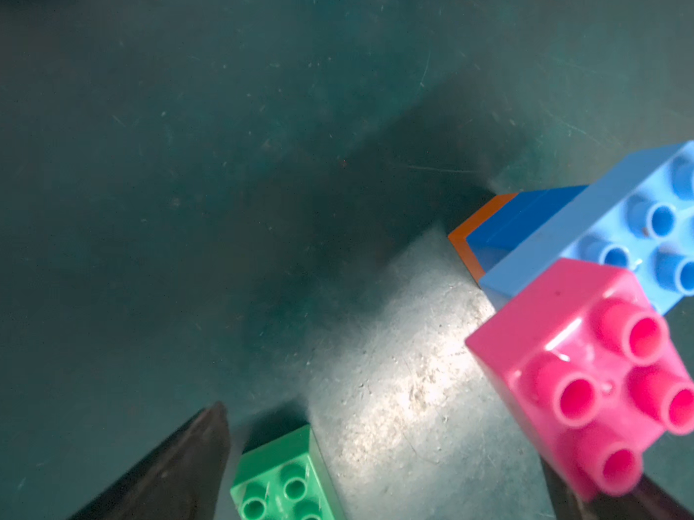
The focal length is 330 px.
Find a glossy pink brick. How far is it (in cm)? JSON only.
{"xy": [574, 351], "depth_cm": 6.1}
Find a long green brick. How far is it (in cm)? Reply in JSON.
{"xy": [284, 493], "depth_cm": 12.4}
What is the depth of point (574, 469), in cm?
6.2
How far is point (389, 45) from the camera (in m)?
0.141
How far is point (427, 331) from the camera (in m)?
0.154
